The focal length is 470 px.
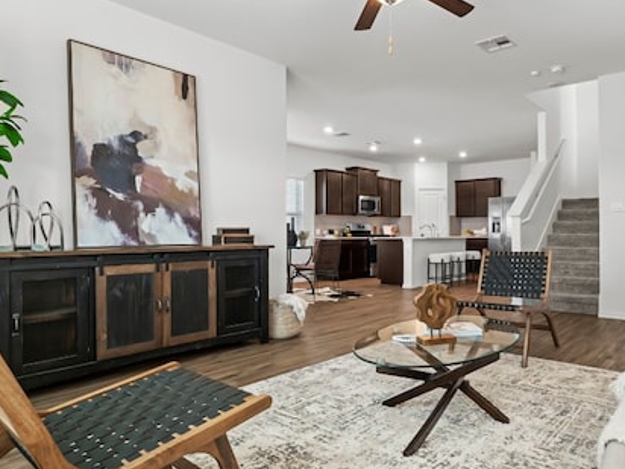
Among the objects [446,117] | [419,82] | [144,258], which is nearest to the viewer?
[144,258]

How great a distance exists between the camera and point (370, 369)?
330 cm

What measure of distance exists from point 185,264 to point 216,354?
30.8 inches

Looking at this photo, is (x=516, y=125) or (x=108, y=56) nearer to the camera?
(x=108, y=56)

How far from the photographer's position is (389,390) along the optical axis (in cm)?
283

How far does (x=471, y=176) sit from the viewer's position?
11.8 meters

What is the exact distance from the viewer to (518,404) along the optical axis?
8.25 feet

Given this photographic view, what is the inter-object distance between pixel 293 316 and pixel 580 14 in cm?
354

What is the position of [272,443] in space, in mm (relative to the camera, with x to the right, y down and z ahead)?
(-175, 960, 2192)

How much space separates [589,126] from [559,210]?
1.70 m

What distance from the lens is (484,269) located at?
13.5 feet

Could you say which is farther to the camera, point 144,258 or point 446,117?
point 446,117

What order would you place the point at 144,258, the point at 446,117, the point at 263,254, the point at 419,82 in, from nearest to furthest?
the point at 144,258, the point at 263,254, the point at 419,82, the point at 446,117

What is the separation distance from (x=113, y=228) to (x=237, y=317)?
3.92 feet

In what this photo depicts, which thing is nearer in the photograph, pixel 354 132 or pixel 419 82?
pixel 419 82

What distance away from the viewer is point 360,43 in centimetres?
424

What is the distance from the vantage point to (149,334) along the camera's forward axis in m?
3.49

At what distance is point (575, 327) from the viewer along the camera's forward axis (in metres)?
4.49

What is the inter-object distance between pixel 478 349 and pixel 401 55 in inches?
128

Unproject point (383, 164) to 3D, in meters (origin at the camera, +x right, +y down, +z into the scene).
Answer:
(1.82, -1.78, 11.67)

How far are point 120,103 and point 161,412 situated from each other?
9.21ft

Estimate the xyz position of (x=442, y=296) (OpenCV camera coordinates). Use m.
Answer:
(0.70, 0.33, 2.44)

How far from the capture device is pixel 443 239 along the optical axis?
8.80 metres
